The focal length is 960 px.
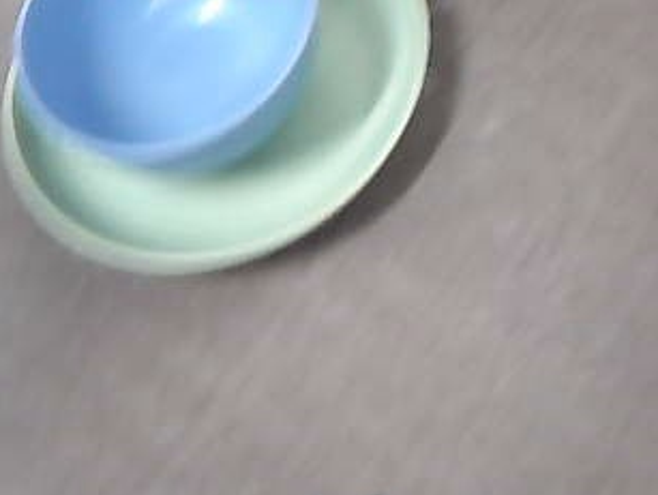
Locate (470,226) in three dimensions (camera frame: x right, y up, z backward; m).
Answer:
(0.061, 0.009, -0.418)

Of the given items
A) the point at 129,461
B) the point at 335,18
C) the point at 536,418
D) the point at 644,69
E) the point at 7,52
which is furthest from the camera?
the point at 7,52

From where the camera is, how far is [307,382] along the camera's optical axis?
0.40 metres

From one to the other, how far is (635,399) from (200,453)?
177 mm

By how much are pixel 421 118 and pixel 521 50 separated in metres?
0.06

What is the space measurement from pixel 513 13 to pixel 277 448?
23.0 centimetres

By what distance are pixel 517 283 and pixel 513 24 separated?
5.18 inches

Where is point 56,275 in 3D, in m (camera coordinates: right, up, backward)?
(-0.126, -0.013, -0.450)

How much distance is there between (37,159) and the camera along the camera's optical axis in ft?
1.57

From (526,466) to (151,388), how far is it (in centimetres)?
16.2

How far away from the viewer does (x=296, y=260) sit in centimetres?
42.8

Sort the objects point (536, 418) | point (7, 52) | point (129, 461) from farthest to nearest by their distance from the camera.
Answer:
point (7, 52) → point (129, 461) → point (536, 418)

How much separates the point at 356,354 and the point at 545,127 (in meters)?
0.13

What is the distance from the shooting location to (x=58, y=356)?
0.43 metres

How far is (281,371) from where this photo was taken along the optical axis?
0.41 meters

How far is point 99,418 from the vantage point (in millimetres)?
414

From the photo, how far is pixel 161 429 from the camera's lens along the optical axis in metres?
0.41

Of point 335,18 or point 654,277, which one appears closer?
point 654,277

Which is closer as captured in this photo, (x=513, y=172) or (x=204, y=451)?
(x=204, y=451)

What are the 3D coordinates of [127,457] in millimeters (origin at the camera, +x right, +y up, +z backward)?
(-85, -89, -404)

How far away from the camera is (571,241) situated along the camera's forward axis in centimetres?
40.5

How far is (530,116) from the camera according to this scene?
0.43 metres

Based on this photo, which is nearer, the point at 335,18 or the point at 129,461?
the point at 129,461
